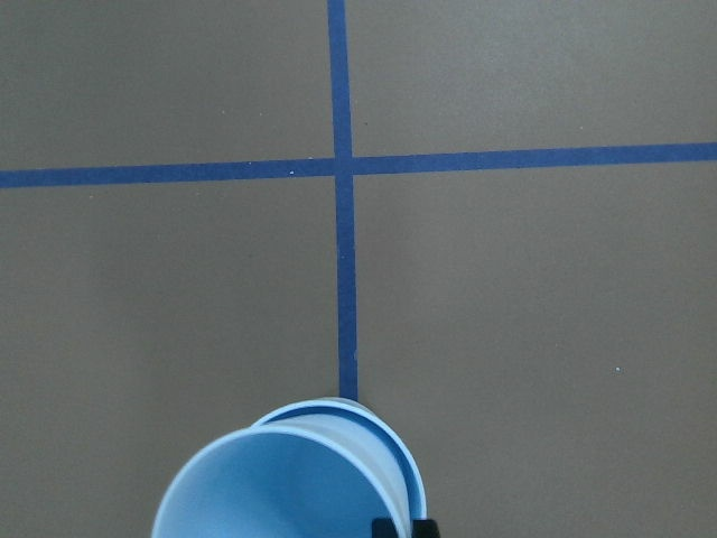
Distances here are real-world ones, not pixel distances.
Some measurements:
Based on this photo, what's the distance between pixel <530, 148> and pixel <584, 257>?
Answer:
7cm
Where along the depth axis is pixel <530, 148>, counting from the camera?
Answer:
28cm
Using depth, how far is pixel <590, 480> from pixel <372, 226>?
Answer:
17cm
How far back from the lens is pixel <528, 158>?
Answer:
28cm
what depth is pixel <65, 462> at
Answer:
27cm
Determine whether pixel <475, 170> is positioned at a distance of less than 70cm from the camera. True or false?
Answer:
true
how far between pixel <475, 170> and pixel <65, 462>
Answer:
27cm
